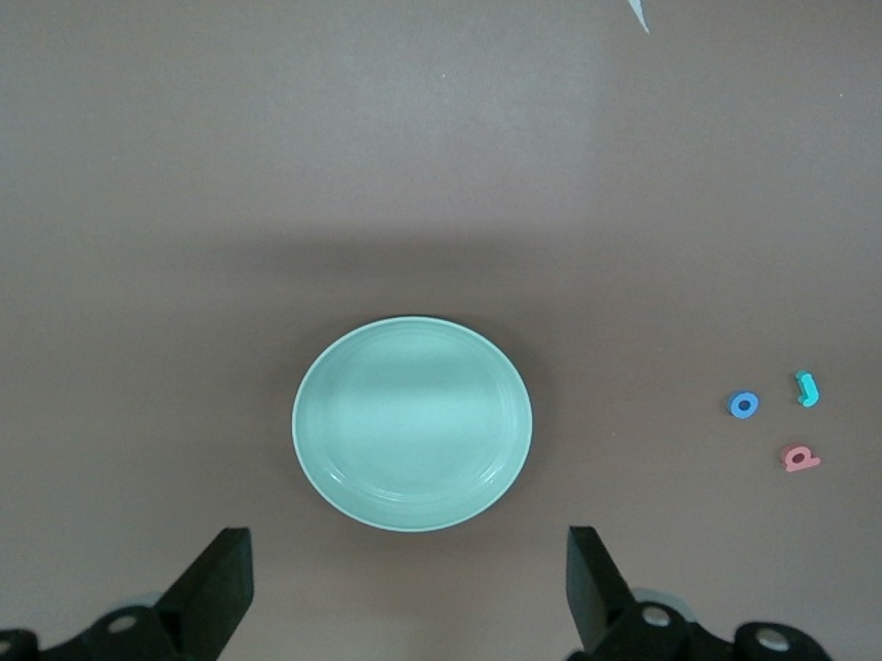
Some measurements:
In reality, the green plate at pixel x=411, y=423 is 197 mm wide.
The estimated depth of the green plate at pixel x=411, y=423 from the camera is 462 mm.
